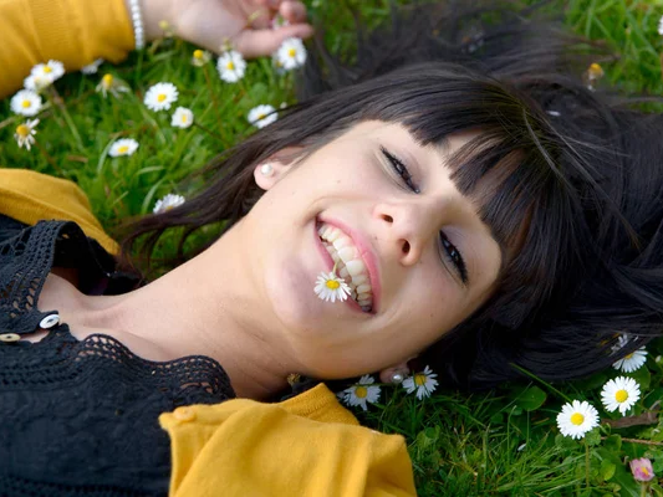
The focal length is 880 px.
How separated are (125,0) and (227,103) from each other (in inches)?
17.1

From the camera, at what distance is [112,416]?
1.60 meters

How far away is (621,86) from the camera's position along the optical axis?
2589 mm

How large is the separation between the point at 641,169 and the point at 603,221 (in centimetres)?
23

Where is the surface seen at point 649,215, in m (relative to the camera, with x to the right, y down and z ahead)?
(0.82, -0.08, 2.25)

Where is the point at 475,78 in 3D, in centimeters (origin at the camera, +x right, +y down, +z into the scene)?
(35, -41, 212)

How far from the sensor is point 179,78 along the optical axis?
2802mm

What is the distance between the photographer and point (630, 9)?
2.82 metres

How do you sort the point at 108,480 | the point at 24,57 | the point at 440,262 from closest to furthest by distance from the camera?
the point at 108,480 → the point at 440,262 → the point at 24,57

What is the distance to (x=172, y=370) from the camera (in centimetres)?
173

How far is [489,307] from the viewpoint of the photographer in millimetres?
2084

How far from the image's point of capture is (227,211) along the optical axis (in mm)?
2290

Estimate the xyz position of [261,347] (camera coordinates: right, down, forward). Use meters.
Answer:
(-0.15, 0.22, 1.96)

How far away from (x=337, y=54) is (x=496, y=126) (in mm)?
989

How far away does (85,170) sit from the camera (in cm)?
265

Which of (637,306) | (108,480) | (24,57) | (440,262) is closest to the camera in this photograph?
(108,480)

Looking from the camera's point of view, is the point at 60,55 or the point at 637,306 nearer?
the point at 637,306

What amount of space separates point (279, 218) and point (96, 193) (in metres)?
0.94

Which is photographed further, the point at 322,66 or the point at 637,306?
the point at 322,66

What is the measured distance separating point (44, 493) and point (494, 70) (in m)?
1.70

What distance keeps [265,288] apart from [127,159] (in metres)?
1.03

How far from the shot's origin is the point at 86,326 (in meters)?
1.92
